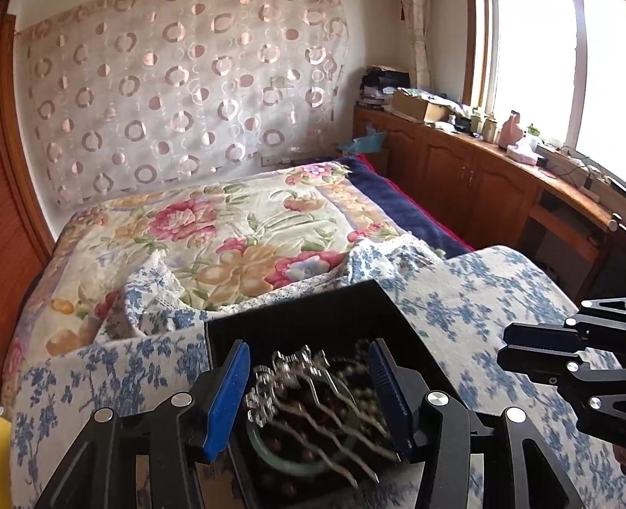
Find the depth of the spot at x=106, y=121. Use cm. Answer: 129.1 centimeters
What's the range from the camera to the spot at x=534, y=214 in cm? Answer: 94.6 centimeters
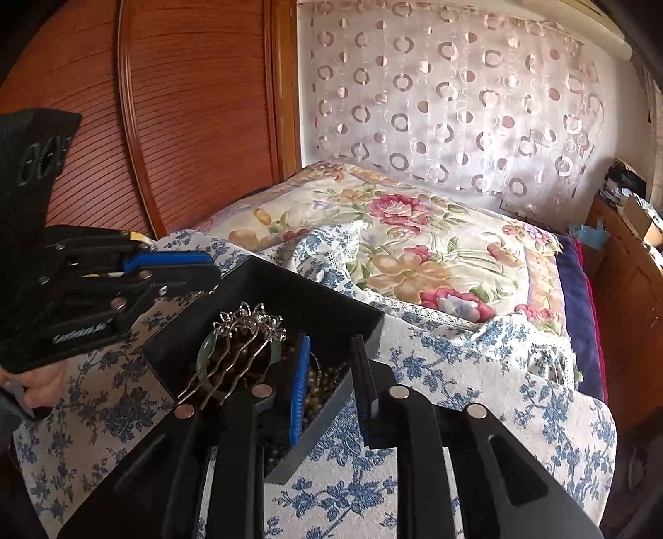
Find the depth of the spot at x=507, y=183. Use cm. Answer: 143.0 centimeters
What's the range from the camera to the spot at x=422, y=331 in cm? Answer: 22.0 centimeters
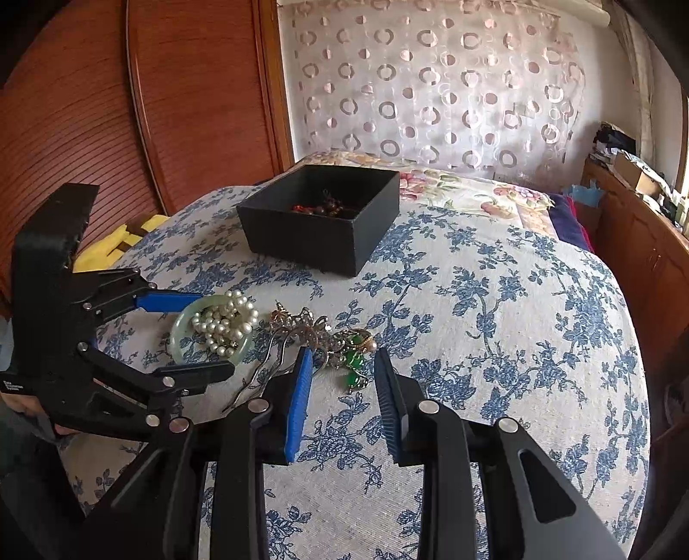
Find the depth of the spot at x=230, y=183. Use cm. Answer: 108.7 centimeters
What's the range from the camera to the spot at x=247, y=228 in cm? Answer: 25.1 centimeters
